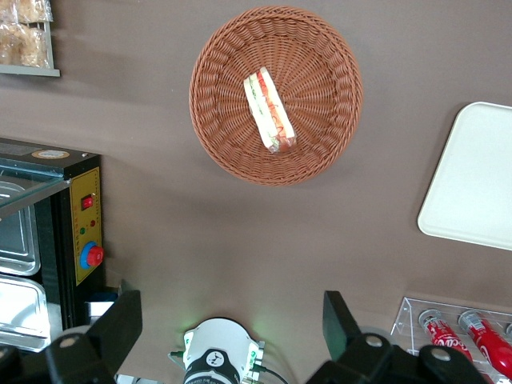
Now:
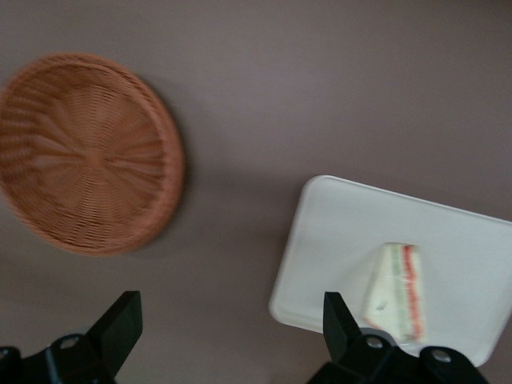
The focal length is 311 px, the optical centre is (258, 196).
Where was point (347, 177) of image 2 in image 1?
[497, 104]
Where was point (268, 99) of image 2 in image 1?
[432, 37]
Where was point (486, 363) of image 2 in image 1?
out of view
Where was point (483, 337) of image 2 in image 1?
out of view
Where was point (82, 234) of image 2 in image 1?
[264, 168]
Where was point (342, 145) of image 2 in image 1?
[496, 74]
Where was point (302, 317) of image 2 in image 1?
[442, 229]
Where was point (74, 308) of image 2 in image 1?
[244, 233]
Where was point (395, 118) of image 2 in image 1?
out of view
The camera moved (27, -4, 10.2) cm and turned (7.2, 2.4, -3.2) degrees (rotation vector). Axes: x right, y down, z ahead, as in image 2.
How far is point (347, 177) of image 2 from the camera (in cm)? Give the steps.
Same point in image 1: (497, 104)
Lens distortion: small
Corrected for the turn = (497, 104) rotated by (-7.2, -2.4, 3.2) degrees = (475, 160)
Disparity in x = 475 - 347 = 128 px
Pixels from centre = 475 - 258 = 217 px
Depth = (focal length × move right - pixels from centre × move ahead) / disparity = (311 × 27 - 217 × 10.2) / 128 = (8397 - 2213.4) / 128 = 6183.6 / 128 = 48.3 cm
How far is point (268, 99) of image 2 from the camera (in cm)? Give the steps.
Same point in image 1: (432, 37)
Lens distortion: small
Corrected for the turn = (432, 37) rotated by (-7.2, -2.4, 3.2) degrees = (414, 95)
Disparity in x = 414 - 268 = 146 px
Pixels from centre = 414 - 258 = 156 px
Depth = (focal length × move right - pixels from centre × move ahead) / disparity = (311 × 27 - 156 × 10.2) / 146 = (8397 - 1591.2) / 146 = 6805.8 / 146 = 46.6 cm
